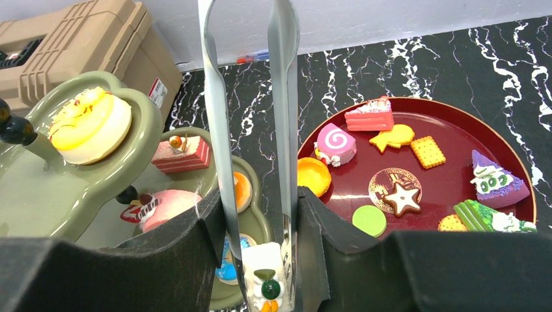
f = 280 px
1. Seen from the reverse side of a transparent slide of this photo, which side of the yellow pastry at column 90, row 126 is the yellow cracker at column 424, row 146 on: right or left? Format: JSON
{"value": "left"}
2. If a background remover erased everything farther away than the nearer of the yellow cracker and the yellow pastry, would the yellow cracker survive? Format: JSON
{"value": "no"}
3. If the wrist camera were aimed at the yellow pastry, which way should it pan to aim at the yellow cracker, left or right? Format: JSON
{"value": "right"}
